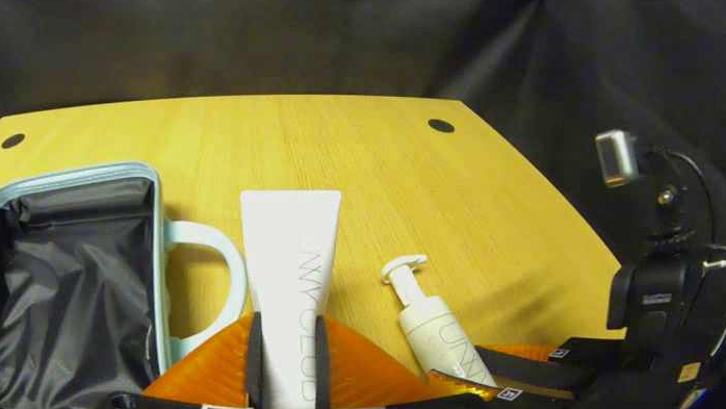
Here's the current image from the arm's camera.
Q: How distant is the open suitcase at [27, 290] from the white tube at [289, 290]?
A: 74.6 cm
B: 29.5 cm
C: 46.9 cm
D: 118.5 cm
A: B
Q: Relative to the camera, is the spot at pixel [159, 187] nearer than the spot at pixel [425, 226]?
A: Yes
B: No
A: A
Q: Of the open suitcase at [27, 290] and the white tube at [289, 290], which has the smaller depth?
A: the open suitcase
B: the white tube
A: B
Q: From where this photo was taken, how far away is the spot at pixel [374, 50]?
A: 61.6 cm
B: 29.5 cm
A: A
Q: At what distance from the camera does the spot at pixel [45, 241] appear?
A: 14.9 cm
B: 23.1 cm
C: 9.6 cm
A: B
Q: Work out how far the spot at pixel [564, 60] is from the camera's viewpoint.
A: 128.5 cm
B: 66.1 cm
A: B
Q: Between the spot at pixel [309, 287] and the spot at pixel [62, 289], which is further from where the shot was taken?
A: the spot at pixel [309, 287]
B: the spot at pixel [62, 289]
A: B
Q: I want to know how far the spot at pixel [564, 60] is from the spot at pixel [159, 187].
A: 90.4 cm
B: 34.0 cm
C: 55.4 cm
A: A
